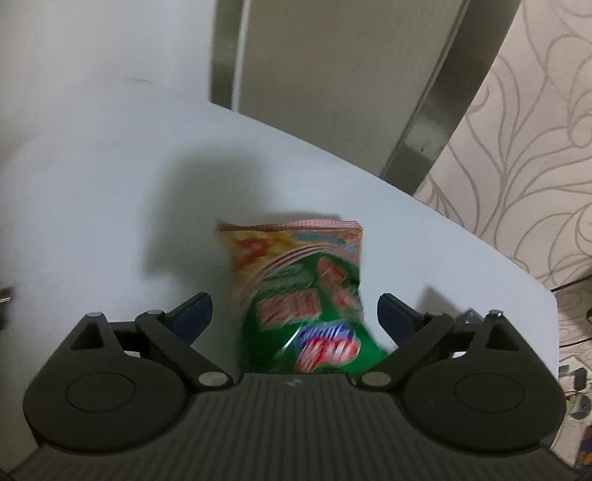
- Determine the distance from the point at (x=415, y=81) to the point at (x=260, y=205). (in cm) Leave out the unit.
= 25.7
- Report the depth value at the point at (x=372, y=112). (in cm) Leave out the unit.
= 36.2
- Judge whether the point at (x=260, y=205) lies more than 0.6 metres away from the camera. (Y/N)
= N
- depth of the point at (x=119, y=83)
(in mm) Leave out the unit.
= 370
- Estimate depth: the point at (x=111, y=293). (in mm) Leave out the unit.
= 182
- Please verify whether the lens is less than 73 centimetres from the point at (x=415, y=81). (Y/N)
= Y
